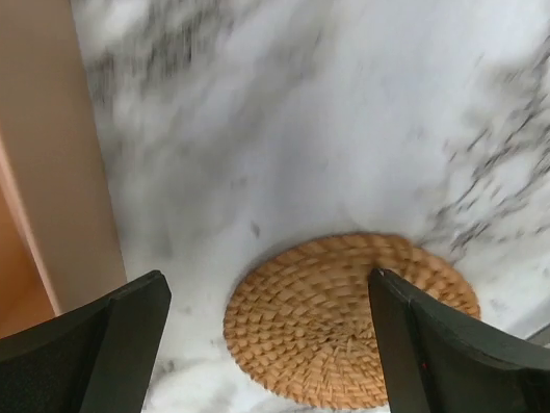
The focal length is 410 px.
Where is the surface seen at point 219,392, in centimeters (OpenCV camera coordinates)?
(-2.9, 9.8, 20.9)

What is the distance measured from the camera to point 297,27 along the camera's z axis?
0.113 m

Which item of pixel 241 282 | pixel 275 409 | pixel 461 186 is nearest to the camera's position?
pixel 461 186

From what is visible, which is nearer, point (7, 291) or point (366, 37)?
point (366, 37)

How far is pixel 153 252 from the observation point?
0.160 m

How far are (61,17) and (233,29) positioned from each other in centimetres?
4.5

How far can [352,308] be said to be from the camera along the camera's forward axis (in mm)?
162

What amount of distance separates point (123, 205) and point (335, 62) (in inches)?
3.48

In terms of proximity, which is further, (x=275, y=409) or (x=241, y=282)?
(x=275, y=409)

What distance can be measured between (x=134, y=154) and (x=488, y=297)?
144 mm

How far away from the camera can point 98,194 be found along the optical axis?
0.453 ft

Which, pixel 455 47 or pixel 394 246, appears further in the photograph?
pixel 394 246

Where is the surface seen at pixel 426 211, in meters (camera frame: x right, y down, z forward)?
(0.053, 0.002, 0.140)

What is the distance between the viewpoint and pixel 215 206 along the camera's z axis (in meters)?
0.146

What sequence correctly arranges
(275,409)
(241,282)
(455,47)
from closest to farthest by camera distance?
(455,47) → (241,282) → (275,409)

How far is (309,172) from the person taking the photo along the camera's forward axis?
0.446 ft

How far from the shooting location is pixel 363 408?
19.5cm

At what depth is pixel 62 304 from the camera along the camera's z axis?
11.8 centimetres

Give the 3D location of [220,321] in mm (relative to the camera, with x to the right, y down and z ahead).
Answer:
(-24, 51, 179)

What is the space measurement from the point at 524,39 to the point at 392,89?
36 mm

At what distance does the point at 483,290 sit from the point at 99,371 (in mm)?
140

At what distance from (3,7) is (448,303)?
0.532 ft

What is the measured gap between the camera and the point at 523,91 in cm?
11.6
